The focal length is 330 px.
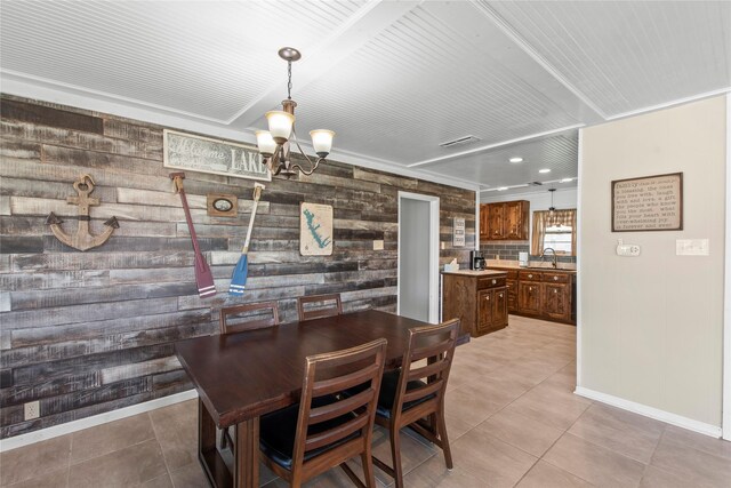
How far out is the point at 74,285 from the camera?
2445 mm

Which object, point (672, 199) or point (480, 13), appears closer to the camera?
point (480, 13)

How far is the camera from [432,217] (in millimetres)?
5242

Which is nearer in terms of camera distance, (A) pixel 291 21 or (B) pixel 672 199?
(A) pixel 291 21

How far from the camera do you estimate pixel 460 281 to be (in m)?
5.06

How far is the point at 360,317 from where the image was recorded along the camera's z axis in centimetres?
278

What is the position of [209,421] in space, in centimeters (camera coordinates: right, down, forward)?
(-95, 108, 203)

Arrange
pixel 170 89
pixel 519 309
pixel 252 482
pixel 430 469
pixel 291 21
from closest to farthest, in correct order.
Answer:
pixel 252 482 → pixel 291 21 → pixel 430 469 → pixel 170 89 → pixel 519 309

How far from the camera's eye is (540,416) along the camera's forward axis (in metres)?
2.65

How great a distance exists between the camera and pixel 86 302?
8.16 feet

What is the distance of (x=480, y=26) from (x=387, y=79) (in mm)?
700

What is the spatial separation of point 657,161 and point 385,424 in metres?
2.86

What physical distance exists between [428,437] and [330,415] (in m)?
1.04

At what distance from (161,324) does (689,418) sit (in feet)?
13.7

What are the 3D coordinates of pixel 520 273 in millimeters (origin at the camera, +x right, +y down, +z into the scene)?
(2923, 561, 6297)

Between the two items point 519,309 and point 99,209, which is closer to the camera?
point 99,209

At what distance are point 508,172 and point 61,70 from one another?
16.0 feet

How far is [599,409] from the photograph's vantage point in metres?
2.77

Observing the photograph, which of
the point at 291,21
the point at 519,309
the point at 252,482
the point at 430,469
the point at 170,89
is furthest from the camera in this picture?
the point at 519,309

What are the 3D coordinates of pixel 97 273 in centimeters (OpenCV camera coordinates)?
(-203, 22, 253)

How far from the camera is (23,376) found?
2301 mm

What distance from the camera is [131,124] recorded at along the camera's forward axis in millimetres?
2676

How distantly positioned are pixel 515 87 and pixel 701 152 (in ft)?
4.88
